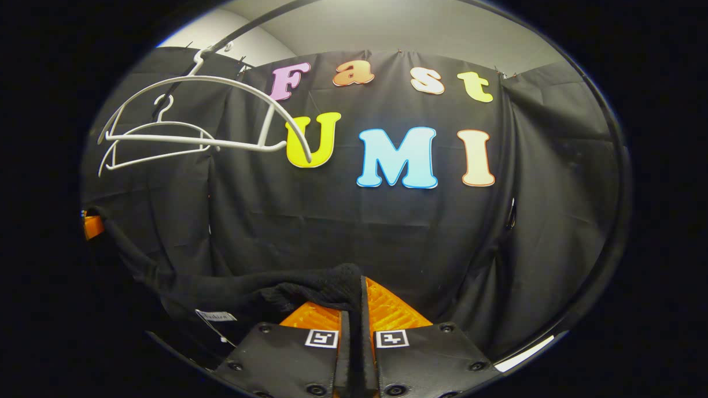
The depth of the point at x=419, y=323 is 7 cm.
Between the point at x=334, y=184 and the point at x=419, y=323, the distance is 75 cm.
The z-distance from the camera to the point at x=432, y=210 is 72 cm.
